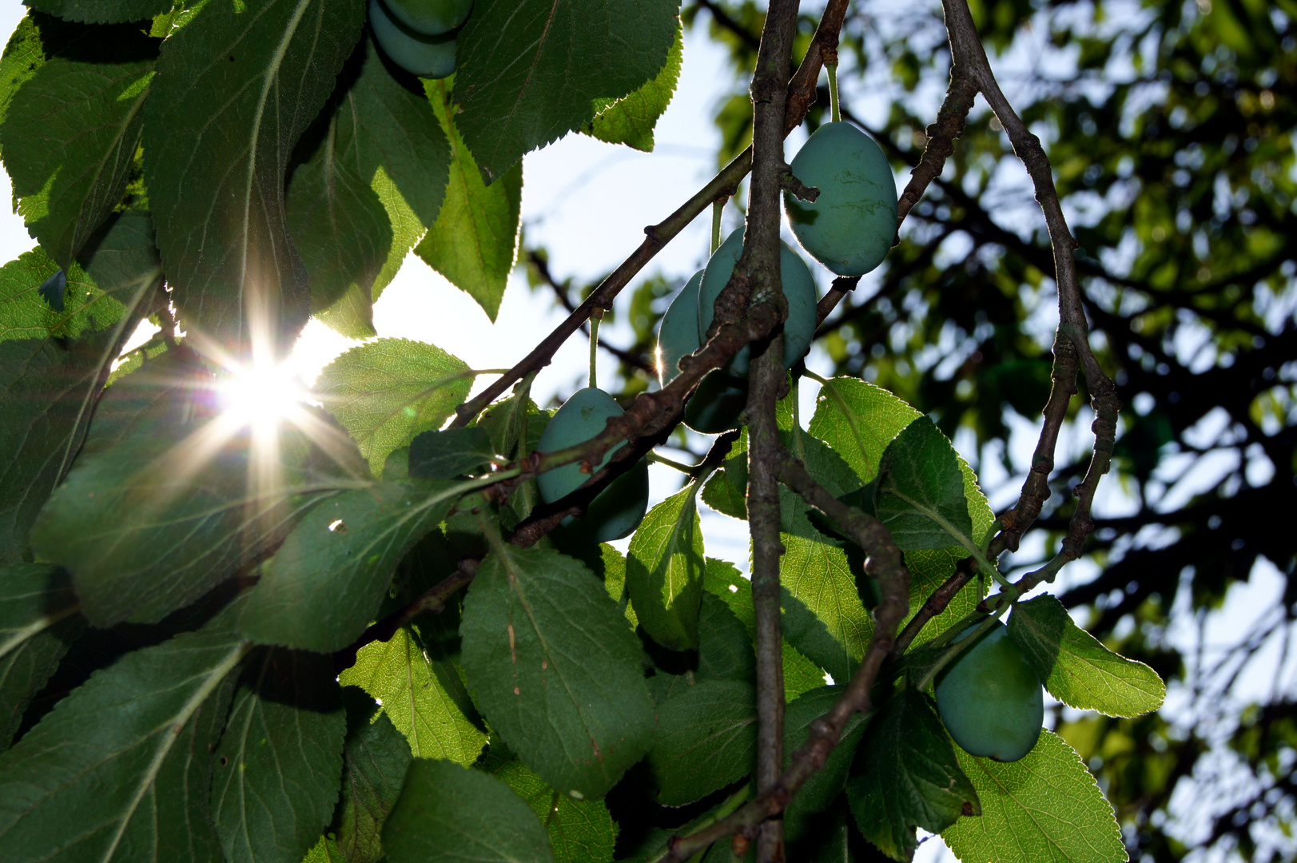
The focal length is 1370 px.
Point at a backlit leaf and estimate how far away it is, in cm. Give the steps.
Location: (555, 670)
Edge pixels: (501, 550), (610, 786)
Size in the image = sqrt((610 - 501)^2 + (786 - 550)^2) = 260 px
Real size: about 5.8 cm
Depth = focal length * real size / size in the image = 1370 * 5.8 / 260 = 30.6 cm
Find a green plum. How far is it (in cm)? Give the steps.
Location: (712, 387)
Edge pixels: (672, 300), (722, 431)
Size in the image = sqrt((722 - 672)^2 + (431 - 300)^2) = 140 px
Real size: about 4.0 cm
Depth = focal length * real size / size in the image = 1370 * 4.0 / 140 = 39.1 cm
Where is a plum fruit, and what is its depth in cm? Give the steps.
Location: (843, 200)
Edge pixels: (836, 124), (853, 274)
Size in the image = sqrt((853 - 836)^2 + (274 - 124)^2) = 151 px
Real size: about 4.1 cm
Depth = focal length * real size / size in the image = 1370 * 4.1 / 151 = 37.2 cm
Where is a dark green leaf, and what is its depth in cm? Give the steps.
Location: (181, 511)
Edge pixels: (51, 561), (352, 449)
Size in the image = sqrt((352 - 51)^2 + (561 - 449)^2) = 321 px
Real size: about 6.5 cm
Depth = focal length * real size / size in the image = 1370 * 6.5 / 321 = 27.7 cm
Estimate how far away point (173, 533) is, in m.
0.277
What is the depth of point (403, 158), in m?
0.421
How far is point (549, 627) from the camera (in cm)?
30.6
